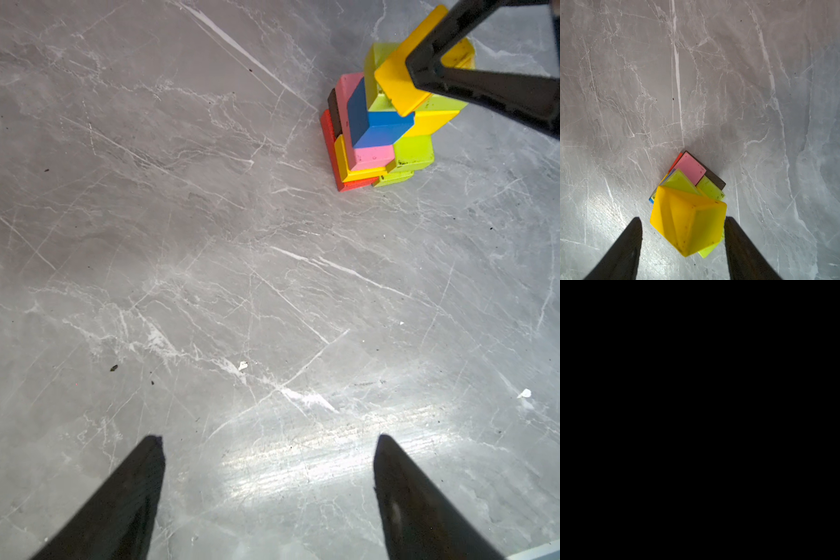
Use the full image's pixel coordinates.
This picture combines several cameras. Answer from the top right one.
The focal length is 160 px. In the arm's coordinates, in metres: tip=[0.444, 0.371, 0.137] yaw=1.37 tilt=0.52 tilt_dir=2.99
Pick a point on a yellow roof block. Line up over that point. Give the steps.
Yellow roof block: pixel (688, 225)
Spot straight below the gripper: (681, 223)
Offset right in the image ≈ 0.004 m
Offset up in the image ≈ 0.000 m
Image right, in the arm's axes = (cos(yaw), sin(yaw)) = (cos(1.37), sin(1.37)) = (0.199, 0.980)
Image up, in the arm's axes = (-sin(yaw), cos(yaw)) = (-0.980, 0.199)
Move = offset right * image right + offset up * image up = 0.004 * (0.199, 0.980) + 0.000 * (-0.980, 0.199) = (0.001, 0.004) m
Goal = tip + move = (0.444, 0.371) + (0.001, 0.004) = (0.445, 0.375) m
Distance to move = sqrt(0.001^2 + 0.004^2) = 0.004 m
Already lined up (within 0.02 m)? 0.004 < 0.02, so yes
